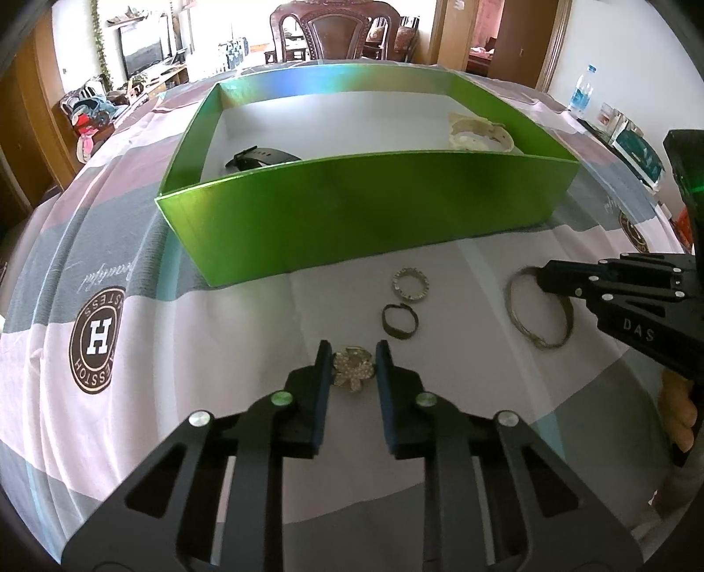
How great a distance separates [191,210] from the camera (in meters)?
0.102

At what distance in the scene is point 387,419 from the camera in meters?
0.076

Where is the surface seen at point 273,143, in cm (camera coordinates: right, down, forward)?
(-8.0, -13.9, 24.4)

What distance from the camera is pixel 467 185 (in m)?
0.135

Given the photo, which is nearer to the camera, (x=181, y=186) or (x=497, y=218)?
(x=181, y=186)

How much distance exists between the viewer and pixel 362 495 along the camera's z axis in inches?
3.70

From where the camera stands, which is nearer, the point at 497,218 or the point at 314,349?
the point at 314,349

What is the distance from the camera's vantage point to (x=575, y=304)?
6.14 inches

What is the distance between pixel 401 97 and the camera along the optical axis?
0.265 meters

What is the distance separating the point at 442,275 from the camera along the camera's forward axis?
0.165 m

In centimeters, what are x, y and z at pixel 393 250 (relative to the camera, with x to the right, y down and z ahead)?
(2.6, -1.8, 17.1)

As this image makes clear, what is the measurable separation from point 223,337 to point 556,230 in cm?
28.1

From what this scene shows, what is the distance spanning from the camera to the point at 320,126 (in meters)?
0.267

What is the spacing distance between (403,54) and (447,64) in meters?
0.512

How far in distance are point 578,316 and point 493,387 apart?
4.06 inches

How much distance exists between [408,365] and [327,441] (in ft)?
0.183

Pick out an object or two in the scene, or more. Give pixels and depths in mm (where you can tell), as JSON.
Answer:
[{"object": "dark ring", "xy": [398, 320]}, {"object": "water bottle", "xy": [581, 91]}, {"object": "sparkly flower brooch", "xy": [352, 369], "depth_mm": 124}, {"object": "beaded ring", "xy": [411, 286]}, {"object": "black watch", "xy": [259, 157], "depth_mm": 171}, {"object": "dark wooden chair", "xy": [334, 30]}]

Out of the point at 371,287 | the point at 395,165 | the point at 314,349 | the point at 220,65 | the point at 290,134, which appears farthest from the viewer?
the point at 220,65
